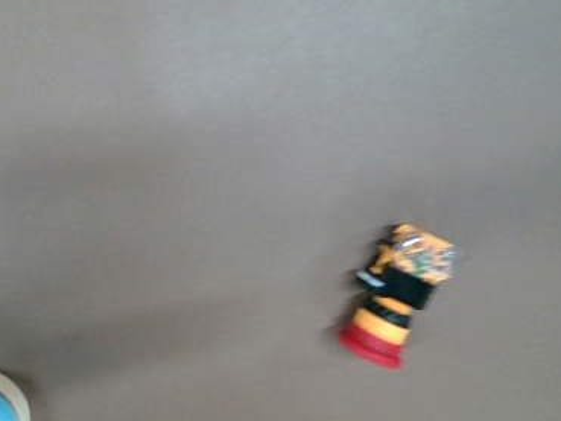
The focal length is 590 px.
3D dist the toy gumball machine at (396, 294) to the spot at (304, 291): 2 inches.
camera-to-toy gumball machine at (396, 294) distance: 13 inches.
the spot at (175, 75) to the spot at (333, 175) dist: 4 inches.
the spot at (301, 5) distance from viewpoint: 12 inches.
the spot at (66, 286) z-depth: 13 inches.
